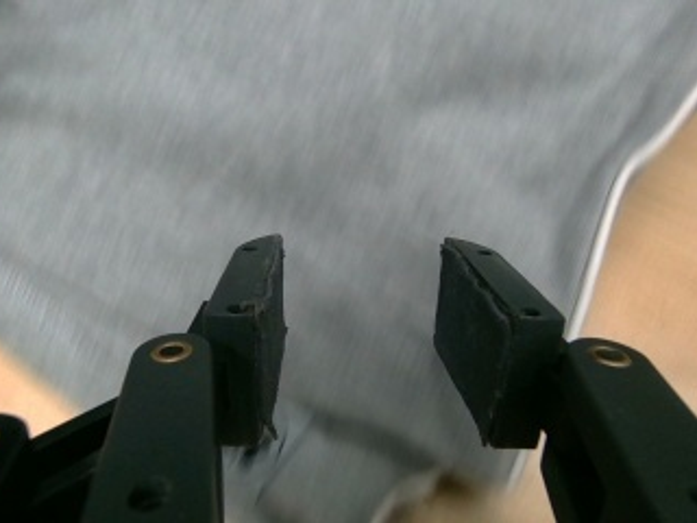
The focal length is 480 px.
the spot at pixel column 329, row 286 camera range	0.120 m.
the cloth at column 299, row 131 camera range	0.130 m.
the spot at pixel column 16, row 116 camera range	0.141 m.
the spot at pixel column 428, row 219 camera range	0.112 m.
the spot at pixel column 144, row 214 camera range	0.129 m.
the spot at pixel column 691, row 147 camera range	0.158 m.
